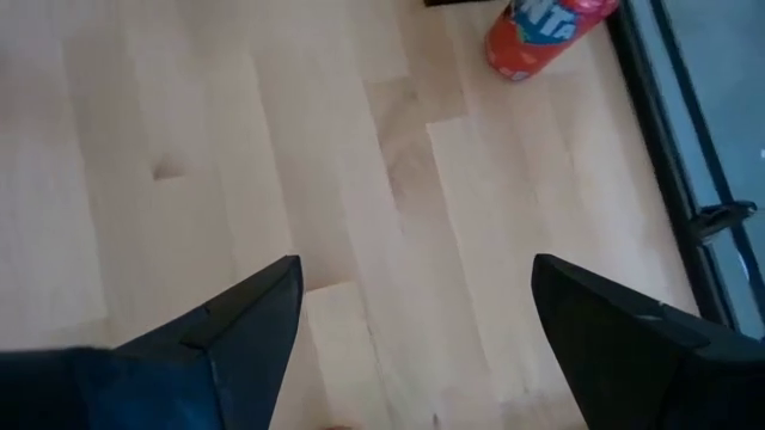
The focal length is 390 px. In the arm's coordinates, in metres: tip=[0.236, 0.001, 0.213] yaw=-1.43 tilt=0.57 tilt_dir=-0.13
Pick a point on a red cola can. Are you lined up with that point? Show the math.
Red cola can: at (538, 28)
Where the gripper would land: (349, 285)
Error right in the image ~ 0.143 m
Error up in the image ~ 0.205 m
Image right, in the arm's axes = (cos(yaw), sin(yaw)) = (cos(-1.43), sin(-1.43)) = (0.140, -0.990)
Image up, in the arm's axes = (-sin(yaw), cos(yaw)) = (0.990, 0.140)
Move = error right * image right + error up * image up = 0.143 * (0.140, -0.990) + 0.205 * (0.990, 0.140) = (0.223, -0.113) m
Goal = tip + move = (0.236, 0.001) + (0.223, -0.113) = (0.459, -0.112) m
Length of the move = sqrt(0.223**2 + (-0.113)**2) = 0.250 m
Lined up (within 0.02 m)? 0.250 >= 0.02, so no
